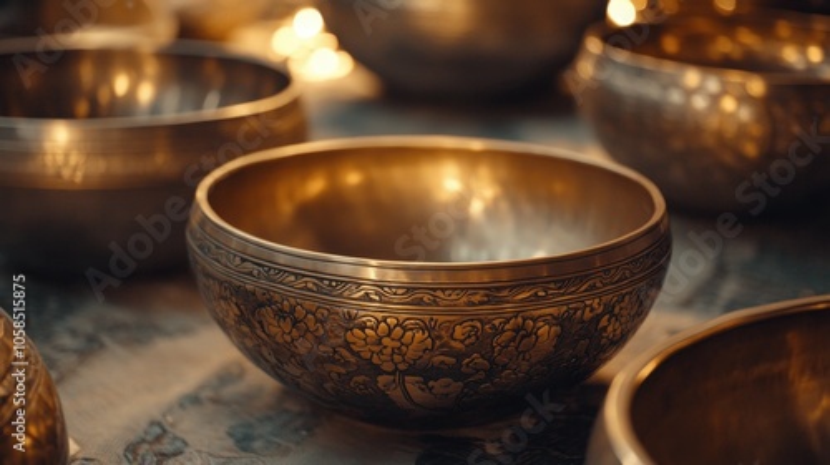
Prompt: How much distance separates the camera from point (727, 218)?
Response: The camera is 0.857 meters from point (727, 218).

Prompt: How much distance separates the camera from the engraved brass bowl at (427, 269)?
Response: The camera is 0.603 meters from the engraved brass bowl at (427, 269).

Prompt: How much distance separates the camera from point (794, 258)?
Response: The camera is 0.823 meters from point (794, 258).

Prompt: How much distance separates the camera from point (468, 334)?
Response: The camera is 0.604 meters from point (468, 334).

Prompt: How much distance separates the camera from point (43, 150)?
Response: The camera is 0.751 meters from point (43, 150).

